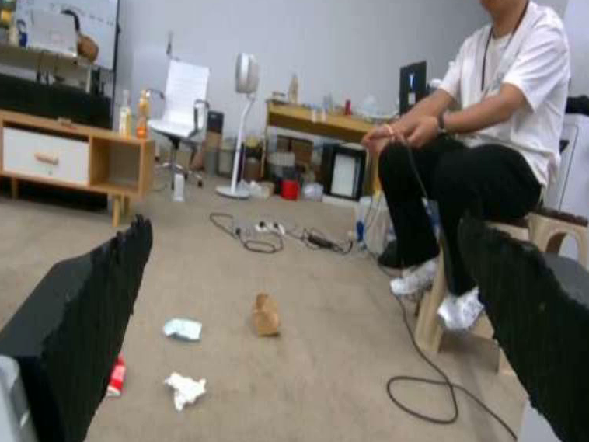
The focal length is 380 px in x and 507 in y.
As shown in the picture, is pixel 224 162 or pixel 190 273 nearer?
pixel 190 273

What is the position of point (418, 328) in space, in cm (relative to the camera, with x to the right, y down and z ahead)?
(50.8, 33.0, 155.9)

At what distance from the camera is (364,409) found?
3.541 feet

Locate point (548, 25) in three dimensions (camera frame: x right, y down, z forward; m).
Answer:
(0.872, -0.504, 1.344)

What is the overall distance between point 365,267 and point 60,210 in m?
1.841

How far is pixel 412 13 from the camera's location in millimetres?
5180

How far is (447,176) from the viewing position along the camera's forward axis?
58.50 inches

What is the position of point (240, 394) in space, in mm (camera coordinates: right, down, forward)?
(-148, 359, 1029)

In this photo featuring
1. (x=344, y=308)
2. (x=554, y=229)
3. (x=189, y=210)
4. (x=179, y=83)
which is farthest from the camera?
(x=179, y=83)

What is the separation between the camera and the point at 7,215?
1.911m

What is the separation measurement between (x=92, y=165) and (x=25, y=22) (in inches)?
72.07

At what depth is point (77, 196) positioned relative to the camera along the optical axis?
240.1 centimetres

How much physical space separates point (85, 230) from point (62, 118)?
65.0 centimetres

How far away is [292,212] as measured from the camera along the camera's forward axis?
342.4 cm

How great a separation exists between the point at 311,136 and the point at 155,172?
6.674ft

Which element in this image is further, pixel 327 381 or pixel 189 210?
pixel 189 210

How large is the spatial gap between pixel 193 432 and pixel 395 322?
1.072m

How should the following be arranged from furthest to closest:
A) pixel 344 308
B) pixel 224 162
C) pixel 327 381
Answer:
pixel 224 162 > pixel 344 308 > pixel 327 381

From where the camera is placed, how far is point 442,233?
151.5 cm

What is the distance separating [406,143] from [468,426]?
0.828m

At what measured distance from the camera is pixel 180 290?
1528mm

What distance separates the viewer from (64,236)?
5.944ft

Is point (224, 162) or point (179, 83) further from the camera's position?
point (224, 162)
